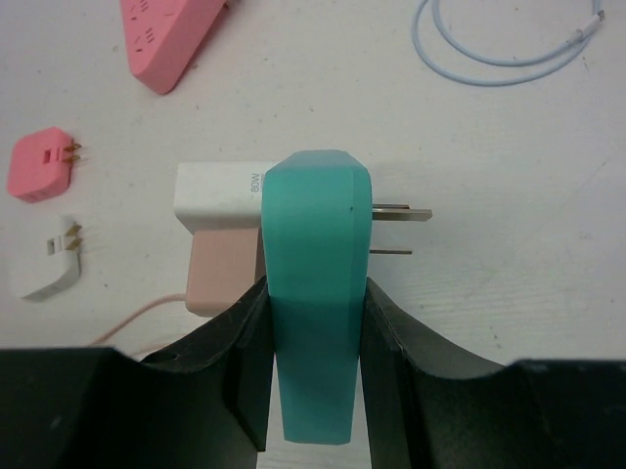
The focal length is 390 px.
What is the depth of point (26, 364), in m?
0.033
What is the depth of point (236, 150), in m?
0.311
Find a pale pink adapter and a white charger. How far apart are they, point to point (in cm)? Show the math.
Pale pink adapter: at (42, 155), depth ≈ 34.6 cm
White charger: at (44, 264), depth ≈ 30.6 cm
Offset across the image ≈ 10.1 cm
Depth offset = 34.6 - 30.6 = 4.0 cm
Distance = sqrt(offset across the image^2 + depth offset^2) = sqrt(10.1^2 + 4.0^2) = 10.9 cm
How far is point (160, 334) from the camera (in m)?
0.277
